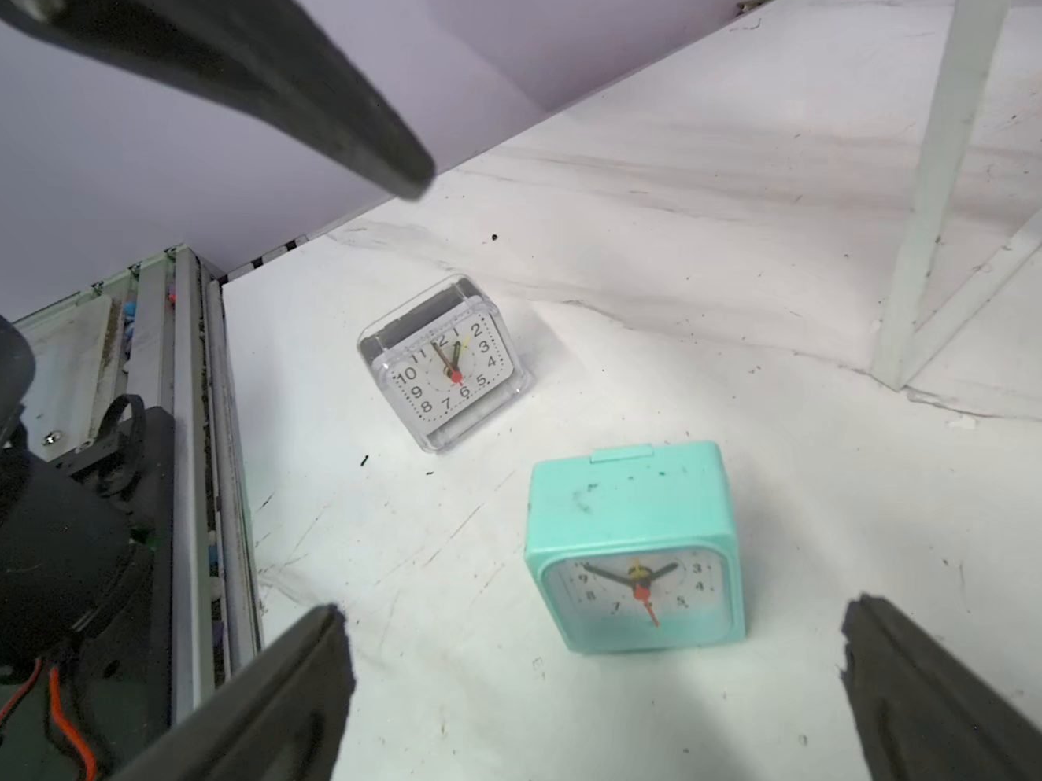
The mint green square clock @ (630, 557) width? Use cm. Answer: 5.8 centimeters
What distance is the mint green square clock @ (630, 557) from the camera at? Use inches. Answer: 5.7 inches
